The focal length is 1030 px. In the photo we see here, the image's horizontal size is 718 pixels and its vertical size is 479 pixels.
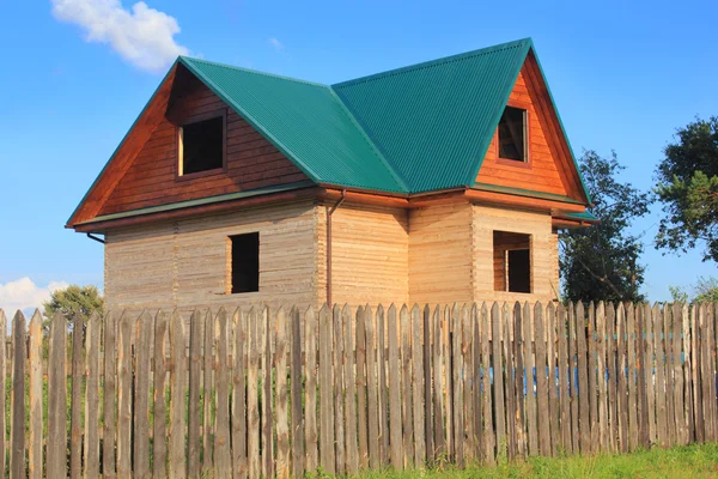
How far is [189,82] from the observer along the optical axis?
82.1 ft

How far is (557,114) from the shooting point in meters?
25.0

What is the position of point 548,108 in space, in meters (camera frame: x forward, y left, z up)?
(25.03, -4.63, 3.20)

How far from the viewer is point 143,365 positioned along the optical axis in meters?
9.88

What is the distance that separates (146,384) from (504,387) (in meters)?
4.65

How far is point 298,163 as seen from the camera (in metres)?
21.6

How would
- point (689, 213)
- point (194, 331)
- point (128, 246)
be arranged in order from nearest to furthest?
point (194, 331) < point (128, 246) < point (689, 213)

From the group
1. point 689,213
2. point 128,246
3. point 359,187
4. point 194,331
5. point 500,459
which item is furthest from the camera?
point 689,213

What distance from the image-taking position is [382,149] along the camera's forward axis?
25078 mm

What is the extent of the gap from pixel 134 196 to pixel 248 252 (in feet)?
17.7

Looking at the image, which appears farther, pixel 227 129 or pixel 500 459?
pixel 227 129

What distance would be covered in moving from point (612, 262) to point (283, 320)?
3635cm

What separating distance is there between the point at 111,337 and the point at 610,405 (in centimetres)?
708

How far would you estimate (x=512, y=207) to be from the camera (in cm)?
2420

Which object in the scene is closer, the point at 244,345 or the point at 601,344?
the point at 244,345

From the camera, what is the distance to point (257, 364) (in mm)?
10555

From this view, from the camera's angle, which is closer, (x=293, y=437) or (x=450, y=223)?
(x=293, y=437)

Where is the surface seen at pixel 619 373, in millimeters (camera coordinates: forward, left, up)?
(13875, -3521, -1805)

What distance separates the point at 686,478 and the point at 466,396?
2.61m

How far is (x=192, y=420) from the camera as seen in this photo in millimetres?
10195

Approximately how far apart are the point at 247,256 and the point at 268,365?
1994cm

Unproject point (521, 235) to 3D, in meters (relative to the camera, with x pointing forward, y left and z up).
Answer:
(28.05, -4.43, 0.11)

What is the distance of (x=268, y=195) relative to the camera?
2258 centimetres
